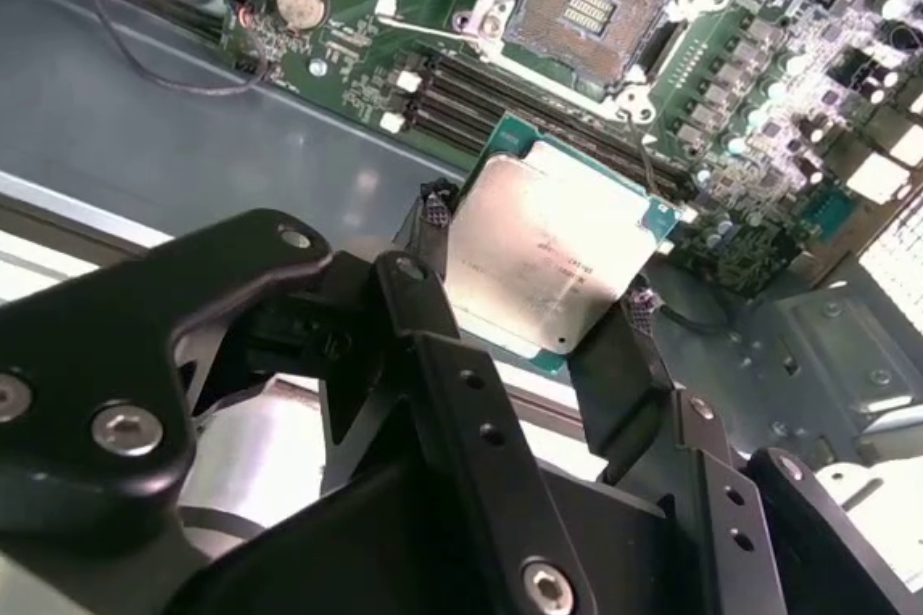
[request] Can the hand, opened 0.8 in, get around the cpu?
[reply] No
